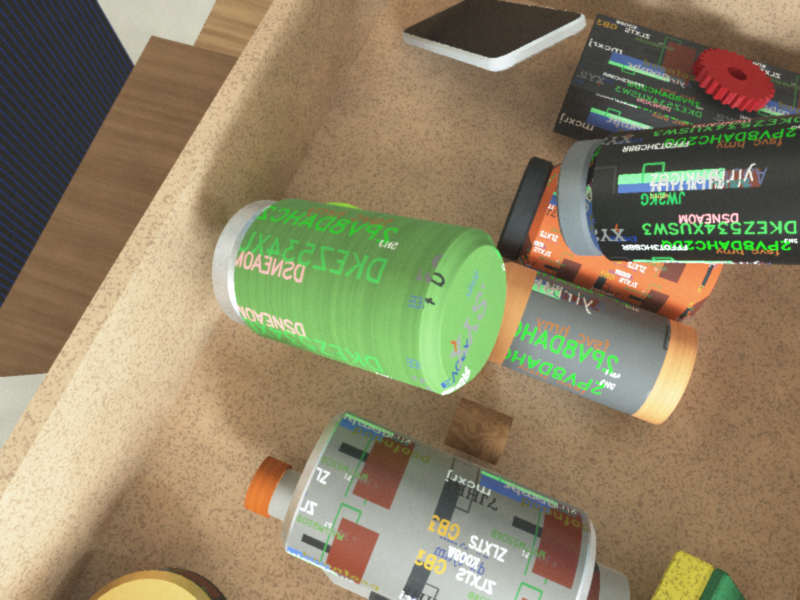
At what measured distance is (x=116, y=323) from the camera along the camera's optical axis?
1.005 feet

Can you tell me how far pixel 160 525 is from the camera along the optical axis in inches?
14.84

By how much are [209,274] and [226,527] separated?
0.487 feet

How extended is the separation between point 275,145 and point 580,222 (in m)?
0.20

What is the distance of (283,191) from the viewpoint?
0.45 m

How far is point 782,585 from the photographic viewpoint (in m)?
0.36

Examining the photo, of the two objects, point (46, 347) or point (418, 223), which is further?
point (46, 347)

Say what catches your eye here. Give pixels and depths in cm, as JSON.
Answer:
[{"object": "cylinder", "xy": [479, 431], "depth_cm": 36.5}, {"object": "phone", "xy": [493, 32], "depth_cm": 42.0}]

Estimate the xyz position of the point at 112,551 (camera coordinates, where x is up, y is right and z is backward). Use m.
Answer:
(-0.145, -0.166, -0.372)

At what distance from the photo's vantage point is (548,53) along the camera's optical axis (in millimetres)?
492

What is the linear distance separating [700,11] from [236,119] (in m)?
0.34

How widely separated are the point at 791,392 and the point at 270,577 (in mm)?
334

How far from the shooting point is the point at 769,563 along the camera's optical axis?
36.7cm

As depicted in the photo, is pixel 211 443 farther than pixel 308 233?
Yes

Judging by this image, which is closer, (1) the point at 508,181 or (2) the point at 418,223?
(2) the point at 418,223

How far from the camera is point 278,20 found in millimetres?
357

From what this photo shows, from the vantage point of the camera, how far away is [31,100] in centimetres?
83.2

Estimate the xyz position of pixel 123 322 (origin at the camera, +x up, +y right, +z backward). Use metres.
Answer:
(-0.011, -0.134, -0.312)
